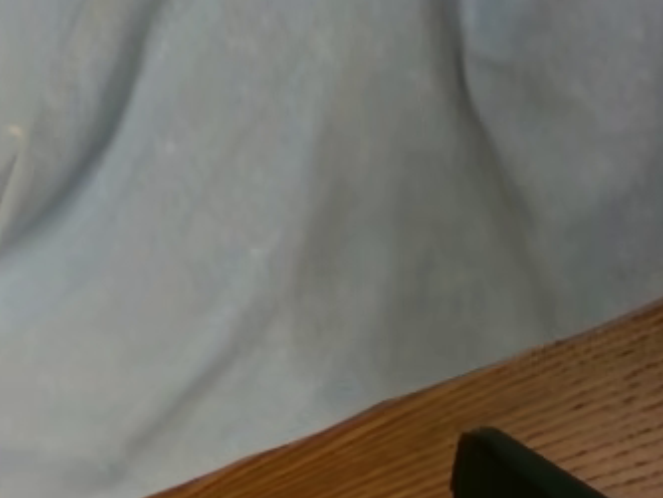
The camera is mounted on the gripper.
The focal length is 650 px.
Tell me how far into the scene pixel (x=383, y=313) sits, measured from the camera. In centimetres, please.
17.8 centimeters

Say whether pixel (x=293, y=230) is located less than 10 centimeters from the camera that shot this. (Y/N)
N

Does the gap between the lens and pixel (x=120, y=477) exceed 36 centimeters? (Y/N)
N

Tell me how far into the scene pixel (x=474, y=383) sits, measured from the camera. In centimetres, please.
17.7 centimeters

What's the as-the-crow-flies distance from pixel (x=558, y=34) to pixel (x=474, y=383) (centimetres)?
8.7 centimeters

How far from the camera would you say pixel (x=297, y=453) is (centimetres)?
21.0 centimeters

